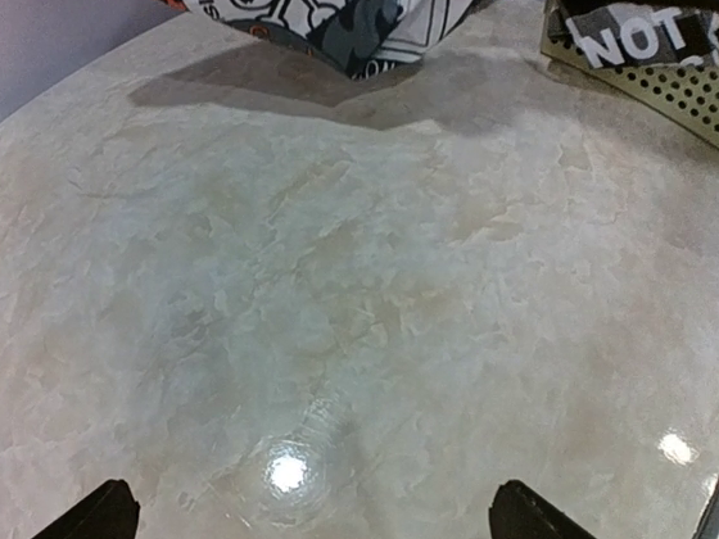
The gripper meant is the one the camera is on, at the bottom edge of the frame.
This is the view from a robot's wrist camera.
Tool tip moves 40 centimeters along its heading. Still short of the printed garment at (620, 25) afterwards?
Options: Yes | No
No
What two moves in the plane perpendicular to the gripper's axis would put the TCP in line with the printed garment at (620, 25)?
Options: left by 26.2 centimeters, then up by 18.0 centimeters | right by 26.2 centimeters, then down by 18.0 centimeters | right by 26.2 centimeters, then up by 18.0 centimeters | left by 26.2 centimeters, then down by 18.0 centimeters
right by 26.2 centimeters, then up by 18.0 centimeters
